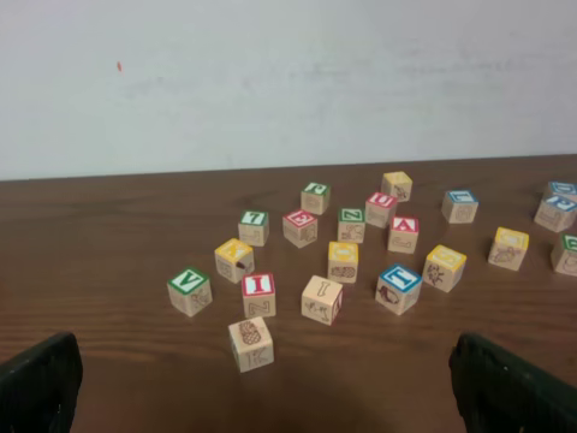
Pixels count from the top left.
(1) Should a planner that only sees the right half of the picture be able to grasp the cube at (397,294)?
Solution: yes
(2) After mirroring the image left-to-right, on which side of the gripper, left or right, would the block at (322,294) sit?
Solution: left
